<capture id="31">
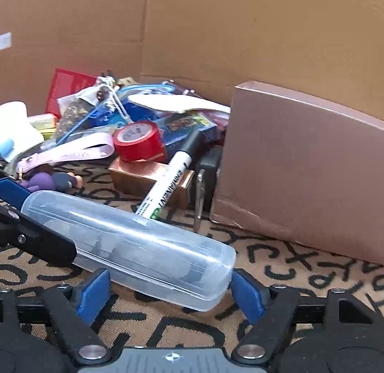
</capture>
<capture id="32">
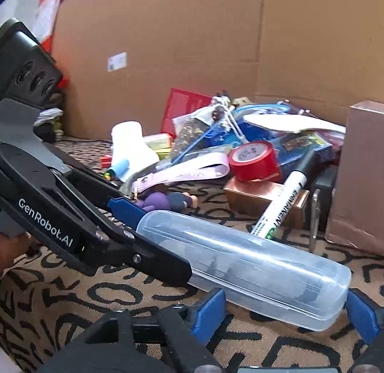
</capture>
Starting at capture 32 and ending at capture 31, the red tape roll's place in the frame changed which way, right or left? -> left
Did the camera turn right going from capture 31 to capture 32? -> no
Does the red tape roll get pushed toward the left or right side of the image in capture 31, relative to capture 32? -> left
